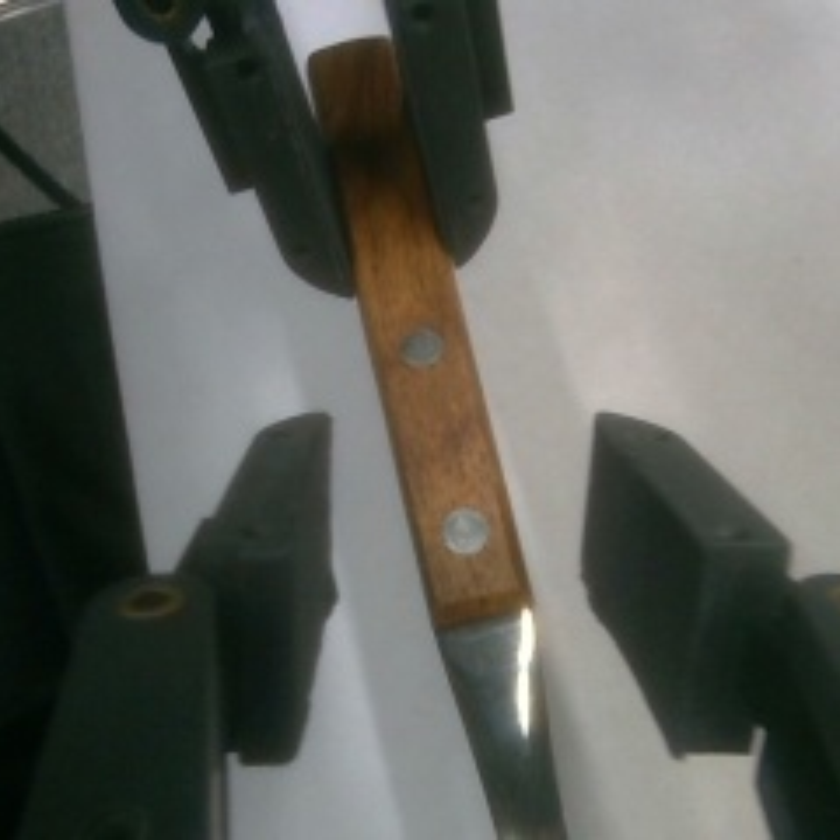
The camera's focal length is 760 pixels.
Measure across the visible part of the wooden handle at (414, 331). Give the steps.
Actual size ~ 1.4 cm
Edge pixels: (369, 342), (464, 319)
Apparent size = sqrt((464 - 369)**2 + (342 - 319)**2) = 98 px
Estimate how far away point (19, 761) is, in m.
0.061
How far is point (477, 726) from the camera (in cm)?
9.3
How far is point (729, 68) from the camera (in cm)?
17.4
